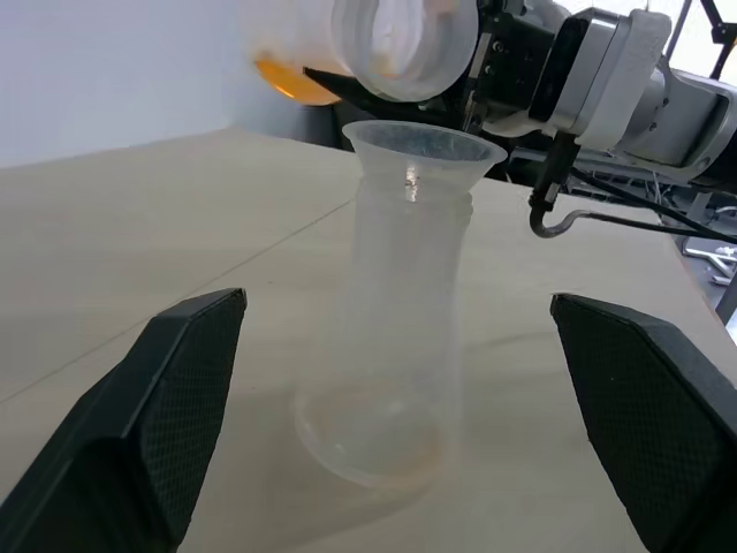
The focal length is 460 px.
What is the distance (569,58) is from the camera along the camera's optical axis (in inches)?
7.37

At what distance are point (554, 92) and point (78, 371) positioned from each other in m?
0.280

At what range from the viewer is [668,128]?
229 millimetres

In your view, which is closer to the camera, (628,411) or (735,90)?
(628,411)

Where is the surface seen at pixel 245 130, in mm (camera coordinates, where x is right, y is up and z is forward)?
(-224, 271, 830)

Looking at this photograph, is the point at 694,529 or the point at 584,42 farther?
the point at 584,42

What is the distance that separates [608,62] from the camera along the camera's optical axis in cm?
18.3

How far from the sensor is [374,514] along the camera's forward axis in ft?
0.633

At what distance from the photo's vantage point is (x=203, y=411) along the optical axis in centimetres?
7.5

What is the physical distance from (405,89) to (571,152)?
87mm

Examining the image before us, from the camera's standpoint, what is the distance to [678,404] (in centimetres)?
6.3

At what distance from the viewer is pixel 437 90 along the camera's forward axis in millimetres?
200

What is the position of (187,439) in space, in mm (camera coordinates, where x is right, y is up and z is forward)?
(-28, -25, 70)

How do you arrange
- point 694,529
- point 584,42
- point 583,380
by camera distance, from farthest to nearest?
point 584,42, point 583,380, point 694,529

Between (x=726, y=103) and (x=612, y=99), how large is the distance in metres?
0.083

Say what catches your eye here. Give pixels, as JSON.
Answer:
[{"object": "bottle", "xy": [385, 346]}, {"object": "see-through funnel", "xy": [422, 148]}]

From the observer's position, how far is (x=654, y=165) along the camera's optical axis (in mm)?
249

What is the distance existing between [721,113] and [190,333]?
27.1 cm
